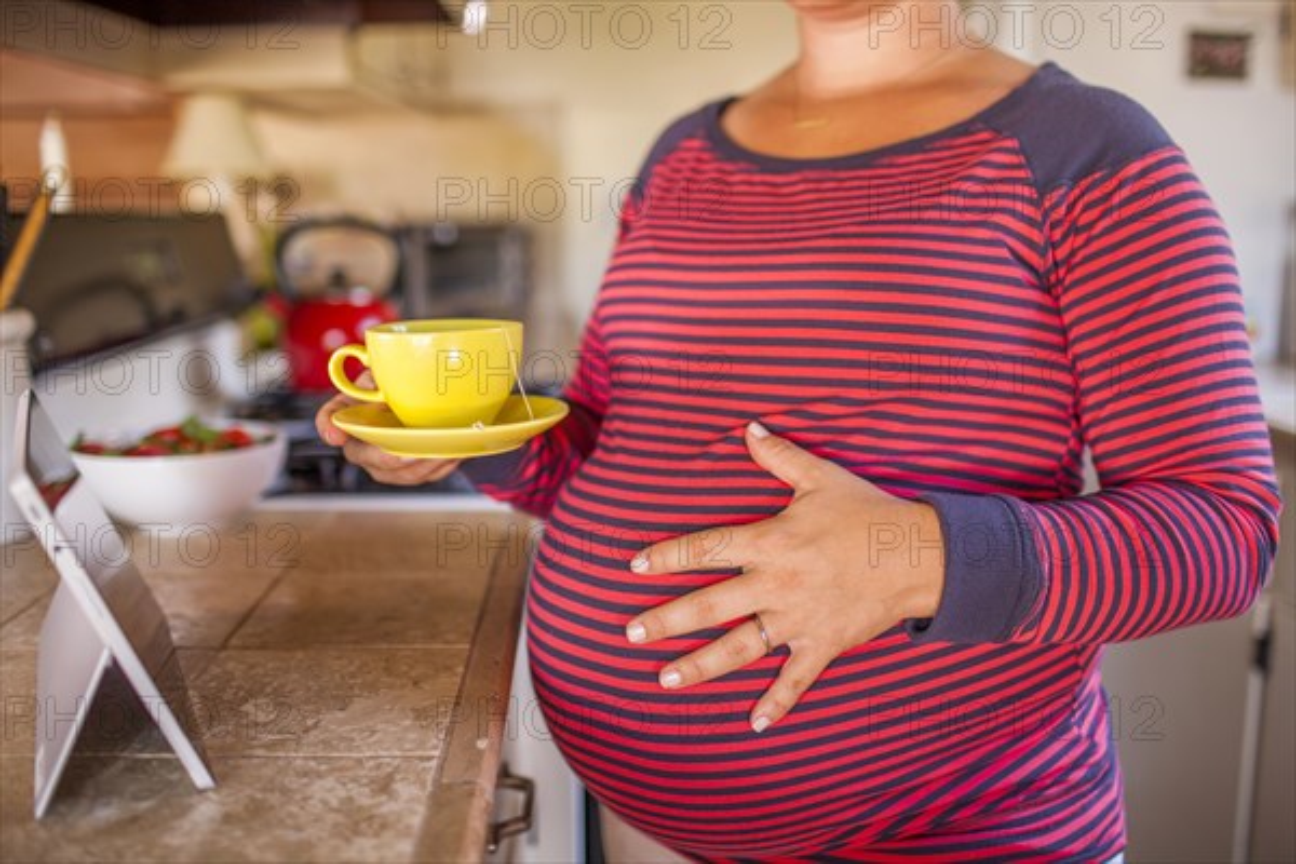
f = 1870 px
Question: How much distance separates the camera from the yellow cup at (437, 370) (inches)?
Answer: around 49.0 in

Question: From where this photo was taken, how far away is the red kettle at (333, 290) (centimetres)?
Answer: around 270.2 cm

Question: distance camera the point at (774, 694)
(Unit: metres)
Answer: around 1.244 m

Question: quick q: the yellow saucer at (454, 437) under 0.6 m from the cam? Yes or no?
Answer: no

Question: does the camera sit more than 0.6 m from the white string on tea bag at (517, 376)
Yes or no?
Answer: yes

